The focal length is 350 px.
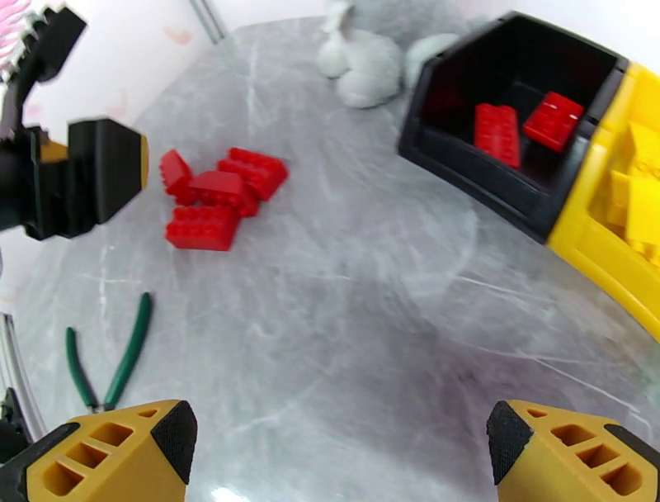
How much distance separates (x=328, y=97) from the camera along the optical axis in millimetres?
334

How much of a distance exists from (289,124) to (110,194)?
210mm

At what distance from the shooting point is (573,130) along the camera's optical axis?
0.673 feet

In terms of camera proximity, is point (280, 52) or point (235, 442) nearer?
point (235, 442)

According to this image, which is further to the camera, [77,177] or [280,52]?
[280,52]

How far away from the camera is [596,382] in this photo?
0.144 m

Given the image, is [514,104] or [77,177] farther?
[514,104]

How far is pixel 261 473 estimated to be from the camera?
17.4 cm

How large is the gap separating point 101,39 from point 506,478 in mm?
745

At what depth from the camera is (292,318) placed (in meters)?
0.222

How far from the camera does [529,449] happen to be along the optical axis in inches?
2.60

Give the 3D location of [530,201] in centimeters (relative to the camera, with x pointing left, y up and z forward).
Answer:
(-10.7, 2.9, 17.1)

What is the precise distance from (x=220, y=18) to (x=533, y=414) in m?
0.800

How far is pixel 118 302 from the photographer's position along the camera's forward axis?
10.97 inches

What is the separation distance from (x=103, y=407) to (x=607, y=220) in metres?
0.407

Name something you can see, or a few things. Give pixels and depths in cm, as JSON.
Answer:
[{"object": "black container", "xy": [470, 169], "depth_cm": 19.5}, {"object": "yellow container", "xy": [602, 256], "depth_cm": 14.1}]

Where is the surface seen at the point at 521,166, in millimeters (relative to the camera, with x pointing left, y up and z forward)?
(-136, 65, 226)

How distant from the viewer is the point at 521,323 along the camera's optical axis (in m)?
0.178
